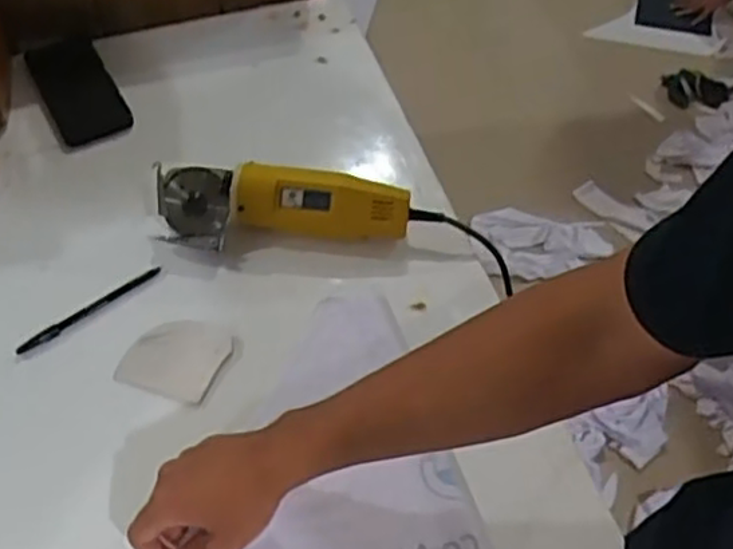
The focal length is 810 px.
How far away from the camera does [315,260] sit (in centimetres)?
77.4

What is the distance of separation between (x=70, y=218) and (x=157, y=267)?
128 millimetres

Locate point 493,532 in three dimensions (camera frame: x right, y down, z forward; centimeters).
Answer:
(9.5, 19.4, 61.9)

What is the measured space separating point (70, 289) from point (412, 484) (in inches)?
14.64

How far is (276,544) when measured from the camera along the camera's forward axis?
2.009 feet

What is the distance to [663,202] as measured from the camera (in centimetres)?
183.9

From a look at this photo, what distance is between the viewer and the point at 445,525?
62.4cm

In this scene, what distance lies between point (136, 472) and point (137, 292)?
17.4cm

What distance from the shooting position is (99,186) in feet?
2.819

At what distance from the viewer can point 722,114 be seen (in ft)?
6.481

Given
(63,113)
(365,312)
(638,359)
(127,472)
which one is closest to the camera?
(638,359)

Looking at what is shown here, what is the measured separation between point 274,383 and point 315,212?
16.8cm

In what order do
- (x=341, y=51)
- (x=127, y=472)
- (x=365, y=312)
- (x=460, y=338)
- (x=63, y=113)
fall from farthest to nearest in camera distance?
(x=341, y=51), (x=63, y=113), (x=365, y=312), (x=127, y=472), (x=460, y=338)

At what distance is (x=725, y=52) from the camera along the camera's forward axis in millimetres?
2070

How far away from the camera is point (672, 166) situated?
1.903m

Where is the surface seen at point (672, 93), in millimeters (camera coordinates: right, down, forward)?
(747, -446, 2030)

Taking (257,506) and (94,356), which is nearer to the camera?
(257,506)

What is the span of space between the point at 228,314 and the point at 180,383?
0.260 feet

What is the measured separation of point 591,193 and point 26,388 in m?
1.458

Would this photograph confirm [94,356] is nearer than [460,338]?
No

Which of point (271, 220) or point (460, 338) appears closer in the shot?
point (460, 338)

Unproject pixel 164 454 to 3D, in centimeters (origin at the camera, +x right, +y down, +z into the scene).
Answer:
(-16.6, 14.8, 66.1)

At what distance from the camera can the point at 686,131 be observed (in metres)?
1.950
